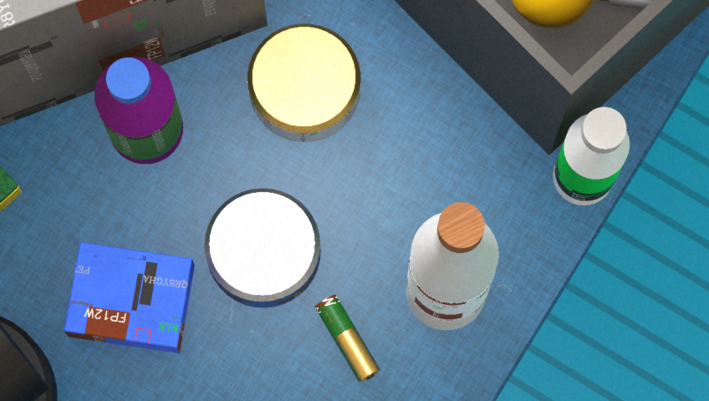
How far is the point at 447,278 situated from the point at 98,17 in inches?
11.88

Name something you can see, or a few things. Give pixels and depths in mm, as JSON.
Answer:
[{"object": "can", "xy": [304, 82], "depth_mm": 1592}, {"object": "box", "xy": [130, 297], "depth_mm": 1563}]

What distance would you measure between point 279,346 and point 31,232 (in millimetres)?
206

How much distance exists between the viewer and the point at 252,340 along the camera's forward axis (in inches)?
62.38

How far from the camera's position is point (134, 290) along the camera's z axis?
156.5 centimetres

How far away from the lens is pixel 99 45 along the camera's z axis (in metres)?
1.532

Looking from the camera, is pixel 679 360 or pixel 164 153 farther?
pixel 679 360

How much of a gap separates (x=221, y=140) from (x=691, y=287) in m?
0.903

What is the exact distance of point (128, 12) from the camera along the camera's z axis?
148.9 centimetres

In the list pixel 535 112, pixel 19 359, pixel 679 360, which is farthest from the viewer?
pixel 679 360

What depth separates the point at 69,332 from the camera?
5.113ft

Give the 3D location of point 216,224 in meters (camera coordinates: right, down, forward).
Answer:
(-0.101, 0.017, 1.568)

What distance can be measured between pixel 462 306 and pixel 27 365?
0.992 ft

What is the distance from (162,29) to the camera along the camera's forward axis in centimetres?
155.2

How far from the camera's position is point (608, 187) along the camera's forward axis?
61.83 inches

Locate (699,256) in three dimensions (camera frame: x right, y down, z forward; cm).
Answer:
(38.4, 6.3, 238.1)

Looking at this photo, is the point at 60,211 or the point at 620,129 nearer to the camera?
the point at 620,129

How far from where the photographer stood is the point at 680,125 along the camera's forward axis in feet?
7.923
